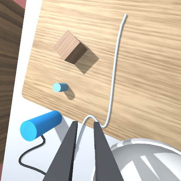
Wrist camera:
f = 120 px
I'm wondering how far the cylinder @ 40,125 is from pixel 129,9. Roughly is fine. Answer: 24 centimetres
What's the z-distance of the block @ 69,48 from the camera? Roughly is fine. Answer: 19 centimetres
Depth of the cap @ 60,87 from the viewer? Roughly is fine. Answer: 21 centimetres
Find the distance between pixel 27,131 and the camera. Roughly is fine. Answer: 18 centimetres
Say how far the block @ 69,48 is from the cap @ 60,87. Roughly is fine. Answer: 7 centimetres
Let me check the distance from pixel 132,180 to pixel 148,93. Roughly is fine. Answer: 16 centimetres
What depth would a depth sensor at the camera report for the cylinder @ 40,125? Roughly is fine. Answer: 18 centimetres
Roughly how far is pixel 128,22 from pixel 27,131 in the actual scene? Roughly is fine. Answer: 24 centimetres
